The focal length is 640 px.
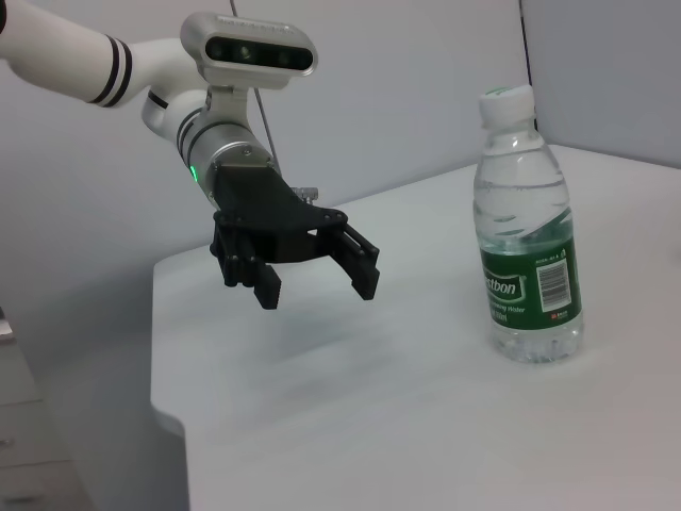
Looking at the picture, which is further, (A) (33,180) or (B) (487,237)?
(A) (33,180)

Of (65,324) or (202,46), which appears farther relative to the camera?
(65,324)

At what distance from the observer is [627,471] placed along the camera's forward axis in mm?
325

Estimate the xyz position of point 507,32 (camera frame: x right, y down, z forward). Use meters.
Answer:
(0.229, -0.324, 0.936)

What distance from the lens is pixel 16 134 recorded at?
0.775 metres

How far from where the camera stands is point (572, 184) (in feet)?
2.521

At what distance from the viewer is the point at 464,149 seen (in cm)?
96.8

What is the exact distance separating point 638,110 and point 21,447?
1.464 metres

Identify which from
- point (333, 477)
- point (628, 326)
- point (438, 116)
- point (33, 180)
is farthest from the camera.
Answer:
point (438, 116)

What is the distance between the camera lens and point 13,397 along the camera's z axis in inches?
57.59

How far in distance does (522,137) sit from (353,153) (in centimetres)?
53.9

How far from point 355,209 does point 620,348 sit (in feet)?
1.642

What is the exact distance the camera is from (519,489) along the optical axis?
13.00 inches

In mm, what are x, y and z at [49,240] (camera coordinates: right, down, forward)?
(-378, -22, 825)

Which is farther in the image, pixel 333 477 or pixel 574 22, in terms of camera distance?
pixel 574 22

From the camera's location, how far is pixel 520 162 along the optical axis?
1.277ft

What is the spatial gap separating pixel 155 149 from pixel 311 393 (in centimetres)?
48.6

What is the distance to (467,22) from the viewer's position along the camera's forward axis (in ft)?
2.993

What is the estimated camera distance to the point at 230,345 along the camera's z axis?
568mm

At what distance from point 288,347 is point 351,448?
16.0cm

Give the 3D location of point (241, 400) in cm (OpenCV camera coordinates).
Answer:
(-7.8, 10.6, 47.5)

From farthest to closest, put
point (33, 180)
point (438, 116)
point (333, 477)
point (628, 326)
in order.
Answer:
1. point (438, 116)
2. point (33, 180)
3. point (628, 326)
4. point (333, 477)

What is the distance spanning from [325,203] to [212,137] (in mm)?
443
